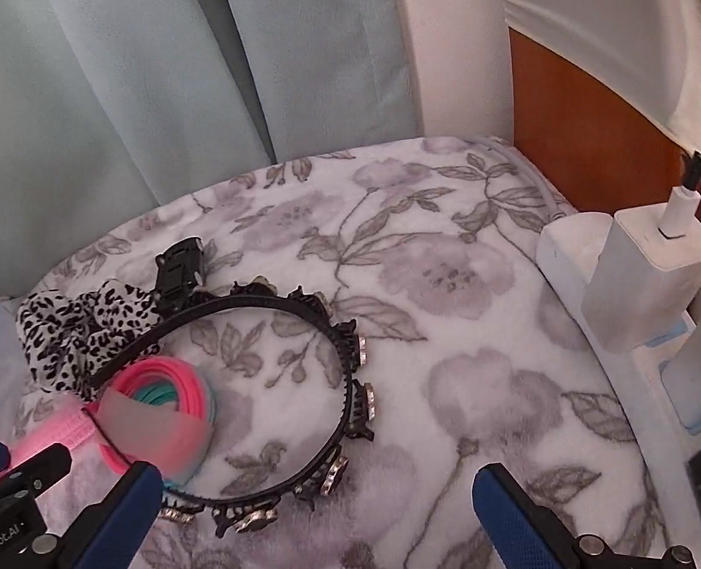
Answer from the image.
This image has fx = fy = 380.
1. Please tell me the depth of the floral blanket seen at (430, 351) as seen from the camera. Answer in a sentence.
That's 0.167 m.
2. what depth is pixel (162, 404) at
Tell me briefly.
Roughly 0.164 m.
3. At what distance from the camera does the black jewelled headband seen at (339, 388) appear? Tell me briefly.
Approximately 0.164 m.
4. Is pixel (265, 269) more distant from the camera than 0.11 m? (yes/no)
Yes.
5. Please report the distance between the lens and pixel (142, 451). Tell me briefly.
Depth: 0.135 m.
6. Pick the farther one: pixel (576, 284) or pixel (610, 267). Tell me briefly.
Probably pixel (576, 284).
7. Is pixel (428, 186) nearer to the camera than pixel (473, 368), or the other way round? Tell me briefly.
Pixel (473, 368), by the look of it.
